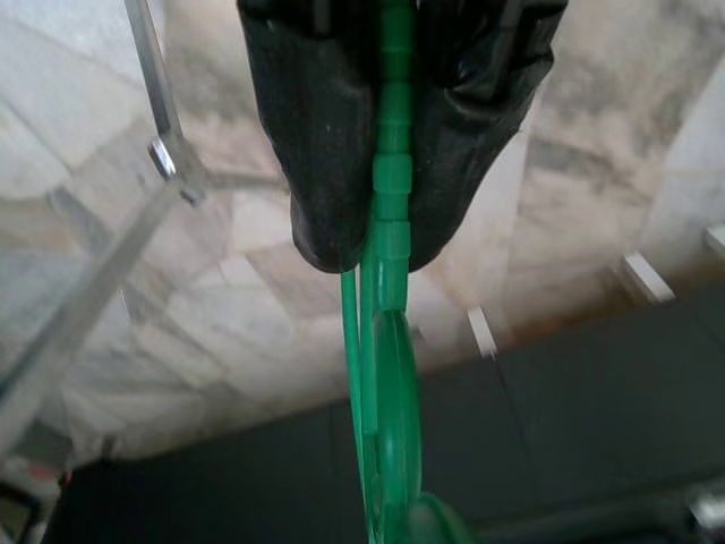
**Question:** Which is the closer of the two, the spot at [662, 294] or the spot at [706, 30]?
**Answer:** the spot at [706, 30]

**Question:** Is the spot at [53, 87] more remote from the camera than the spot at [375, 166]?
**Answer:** yes

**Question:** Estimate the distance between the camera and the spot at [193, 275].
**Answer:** It's about 100.6 centimetres away.

